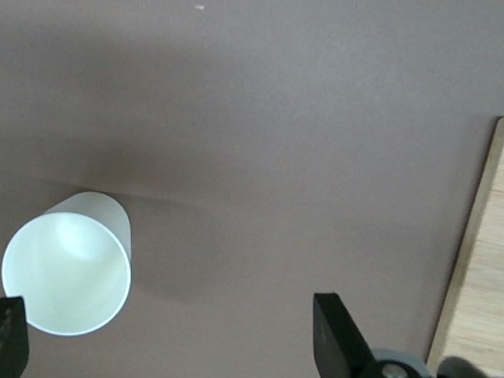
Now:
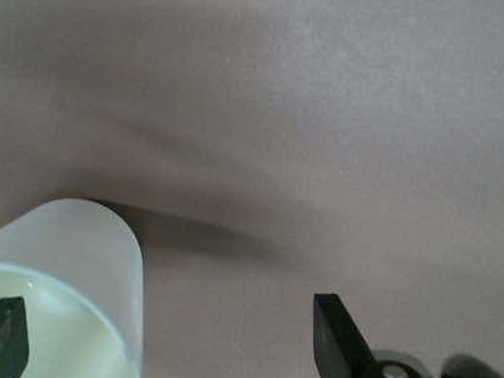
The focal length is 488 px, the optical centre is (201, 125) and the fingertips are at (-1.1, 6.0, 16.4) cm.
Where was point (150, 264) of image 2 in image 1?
[137, 229]
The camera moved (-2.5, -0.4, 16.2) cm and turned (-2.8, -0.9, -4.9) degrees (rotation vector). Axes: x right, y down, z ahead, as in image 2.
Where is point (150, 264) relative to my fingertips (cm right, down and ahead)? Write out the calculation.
In image 1: (137, 229)
Lens distortion: small
Corrected for the turn = (137, 229) rotated by (2.8, 0.9, 4.9) degrees = (138, 199)
Parallax in y = 199 - 264 = -65 px
Pixels from centre = 199 - 125 = 74 px
Depth = (focal length * move down - pixels from centre * move ahead) / parallax = (488 * (-0.4) - 74 * 16.2) / (-65) = (-195.2 - 1198.8) / (-65) = -1394 / (-65) = 21.4 cm
Right of the camera = (x - centre x) * depth / focal length = (150 - 201) * 21.4 / 488 = -2.2 cm
Down from the camera = (y - centre y) * depth / focal length = (264 - 125) * 21.4 / 488 = 6.1 cm
From the fingertips = (right, down, depth) - fingertips = (-2.2, 6.1, 21.4) - (-1.1, 6.0, 16.4) = (-1.1, 0.1, 5.0) cm
Between the fingers? no
